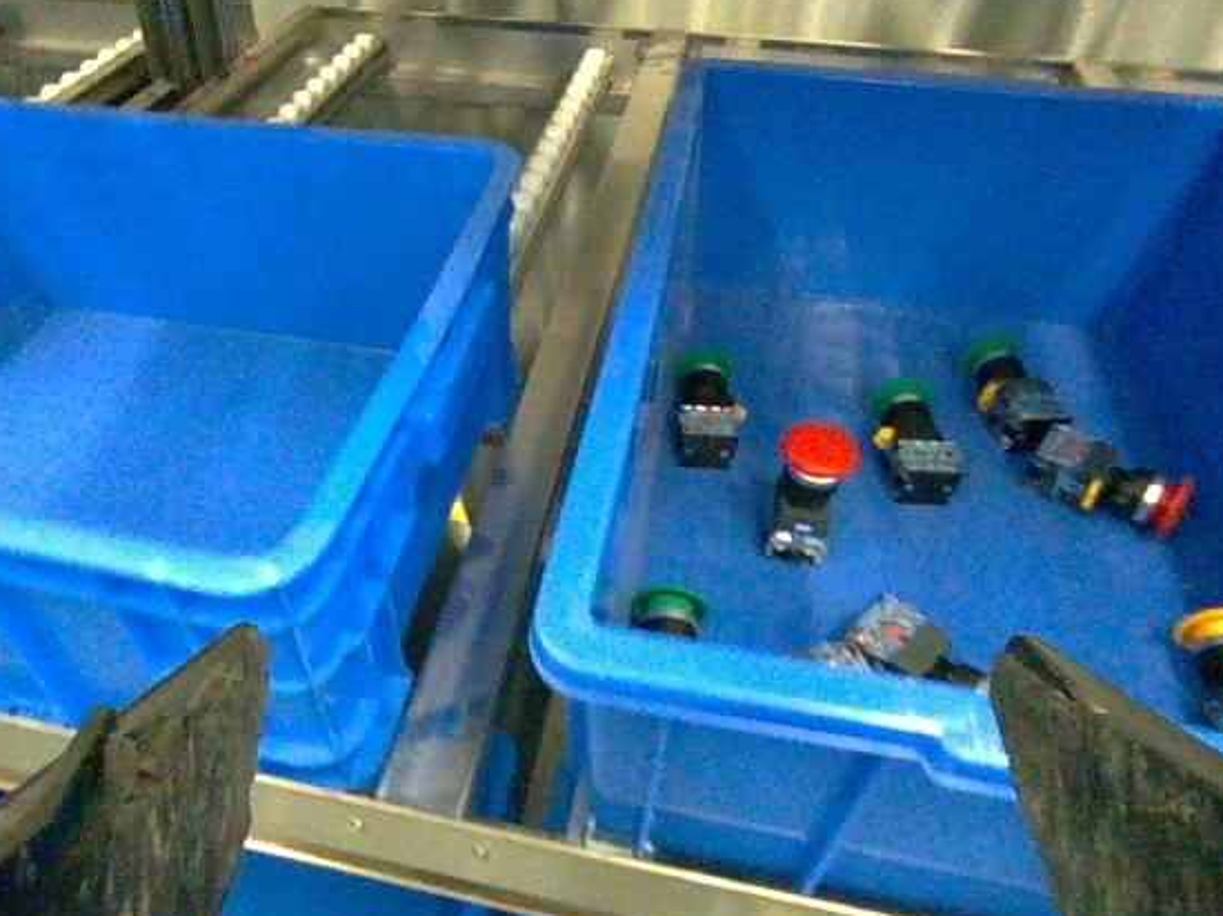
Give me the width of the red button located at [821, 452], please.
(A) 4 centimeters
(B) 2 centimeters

A

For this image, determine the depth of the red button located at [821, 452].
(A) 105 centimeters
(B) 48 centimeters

B

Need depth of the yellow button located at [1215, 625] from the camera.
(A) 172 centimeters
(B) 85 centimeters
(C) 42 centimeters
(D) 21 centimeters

C

